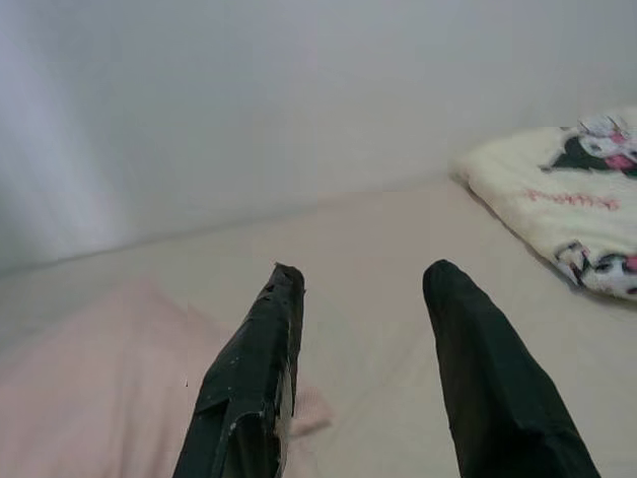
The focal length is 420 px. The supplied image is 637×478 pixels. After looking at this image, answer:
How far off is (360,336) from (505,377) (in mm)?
590

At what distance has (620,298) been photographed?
0.602 meters

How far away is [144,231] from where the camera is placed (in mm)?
986

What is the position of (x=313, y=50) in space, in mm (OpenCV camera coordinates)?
(-9, -384, 841)

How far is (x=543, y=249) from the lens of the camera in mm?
688

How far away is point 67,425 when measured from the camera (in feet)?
1.306

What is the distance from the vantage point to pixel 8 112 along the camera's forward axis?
83.5 centimetres

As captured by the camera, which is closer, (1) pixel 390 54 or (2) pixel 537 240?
(2) pixel 537 240

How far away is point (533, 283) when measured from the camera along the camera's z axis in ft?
2.184

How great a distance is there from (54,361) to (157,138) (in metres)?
0.553

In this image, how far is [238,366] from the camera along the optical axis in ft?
0.223

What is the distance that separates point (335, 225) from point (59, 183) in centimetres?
61.0

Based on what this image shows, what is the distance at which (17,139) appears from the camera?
0.857m

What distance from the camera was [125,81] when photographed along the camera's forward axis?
0.832 metres

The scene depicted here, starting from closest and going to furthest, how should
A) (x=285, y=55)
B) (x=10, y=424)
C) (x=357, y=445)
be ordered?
1. (x=10, y=424)
2. (x=357, y=445)
3. (x=285, y=55)

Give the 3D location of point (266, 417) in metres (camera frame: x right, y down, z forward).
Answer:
(-0.008, 0.027, 0.062)

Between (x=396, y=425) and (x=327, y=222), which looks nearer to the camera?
(x=396, y=425)

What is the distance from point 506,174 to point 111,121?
82.2 centimetres

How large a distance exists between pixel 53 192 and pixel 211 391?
102.6 centimetres

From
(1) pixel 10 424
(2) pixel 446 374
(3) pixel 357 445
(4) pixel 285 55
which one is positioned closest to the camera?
(2) pixel 446 374

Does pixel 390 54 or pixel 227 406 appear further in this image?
pixel 390 54

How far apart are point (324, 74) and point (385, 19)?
16.2cm

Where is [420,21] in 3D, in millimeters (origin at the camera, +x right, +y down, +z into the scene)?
(209, -444, 841)
